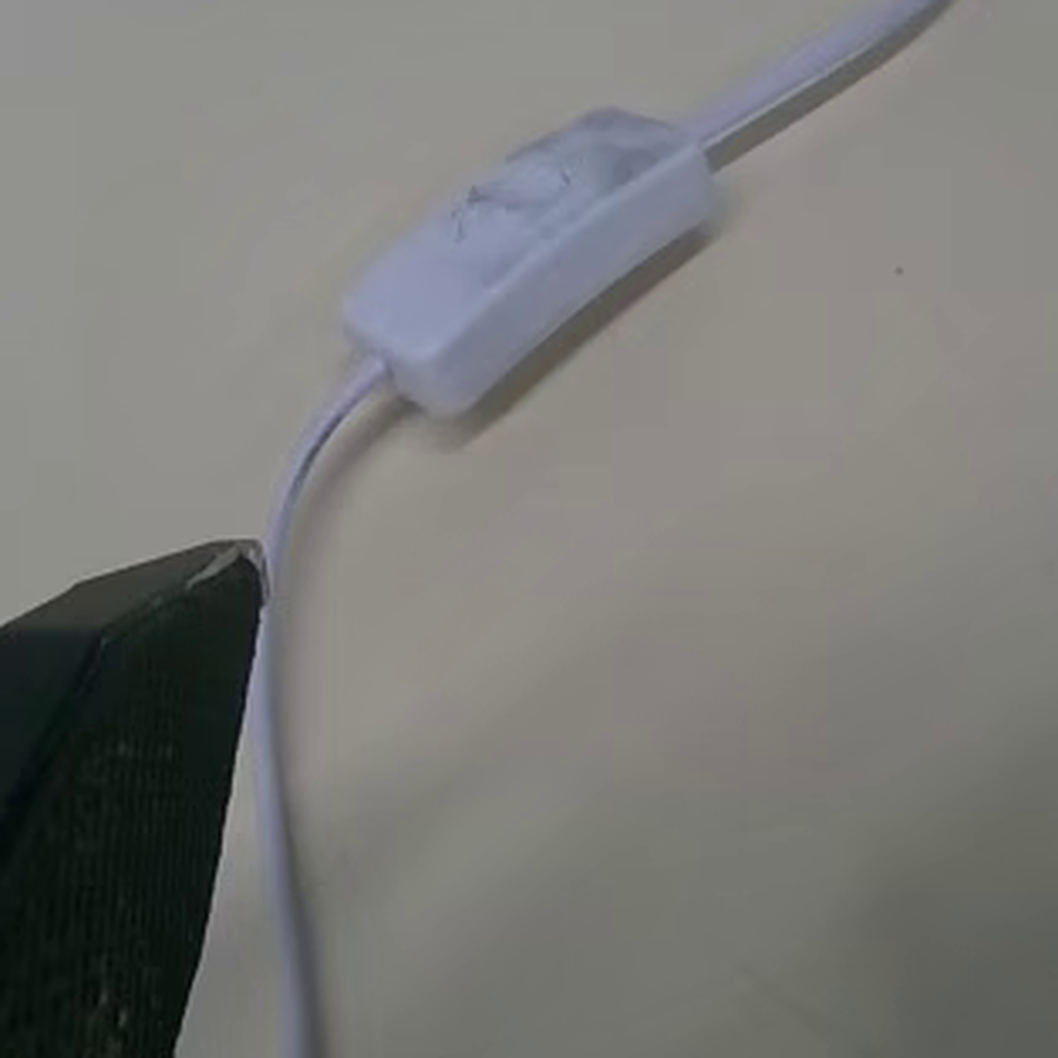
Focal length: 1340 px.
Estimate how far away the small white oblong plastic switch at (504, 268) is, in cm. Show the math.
Real size ≈ 5.8 cm
Endpoints: (385, 361), (684, 131)
Apparent size = √((684 − 385)² + (361 − 131)²) = 377 px
Depth = focal length × real size ÷ apparent size = 1340 × 5.8 ÷ 377 = 20.6 cm
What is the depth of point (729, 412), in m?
0.196
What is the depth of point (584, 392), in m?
0.200
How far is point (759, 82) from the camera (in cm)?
23.2
